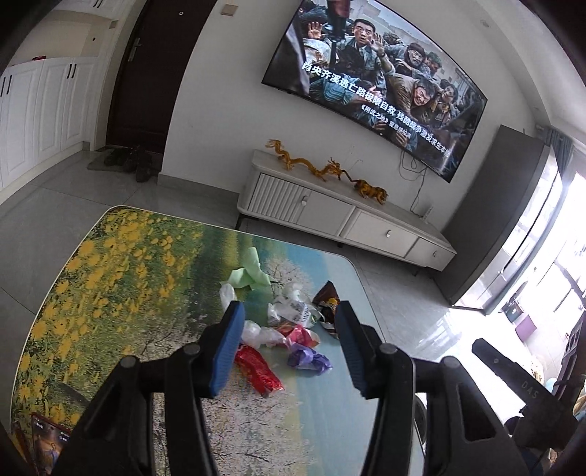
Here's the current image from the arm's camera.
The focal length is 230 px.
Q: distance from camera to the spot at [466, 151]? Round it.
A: ~1.2 metres
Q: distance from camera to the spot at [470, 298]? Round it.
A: ~1.6 metres
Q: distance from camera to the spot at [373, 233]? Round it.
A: ~1.4 metres
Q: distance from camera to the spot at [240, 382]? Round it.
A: ~0.2 metres
